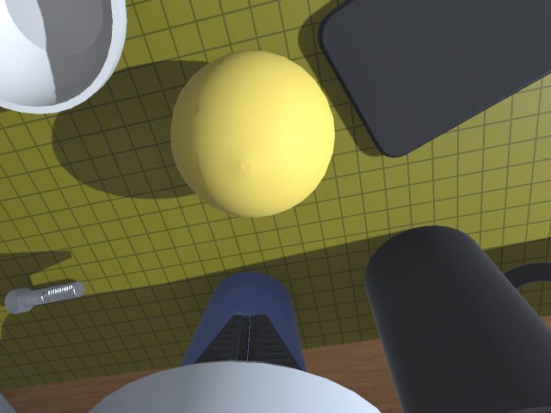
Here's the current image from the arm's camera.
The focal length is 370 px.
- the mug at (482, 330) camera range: 145 mm
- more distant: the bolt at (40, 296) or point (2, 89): The bolt at (40, 296)
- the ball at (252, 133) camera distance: 124 mm
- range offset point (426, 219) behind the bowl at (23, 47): 45 mm
